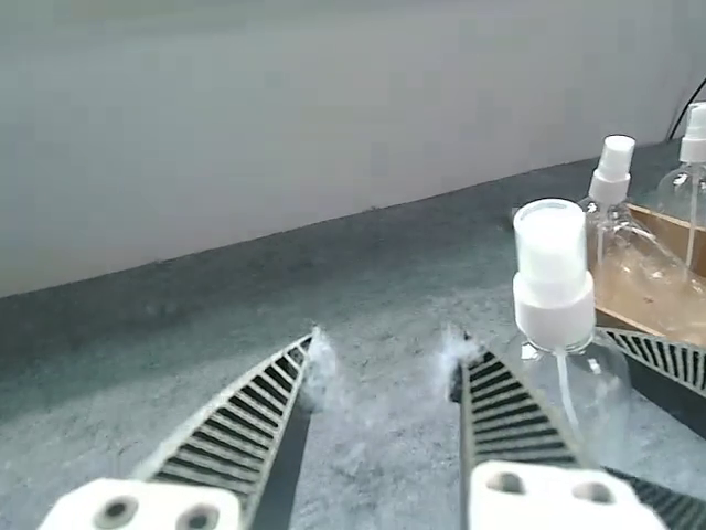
Prompt: Are the camera and the surface at (232,188) separated by more than 20 cm?
Response: Yes

Prompt: Are the camera and the surface at (33,119) separated by more than 20 cm?
Response: Yes

Prompt: Are the camera and the surface at (459,204) separated by more than 100 cm?
Response: No

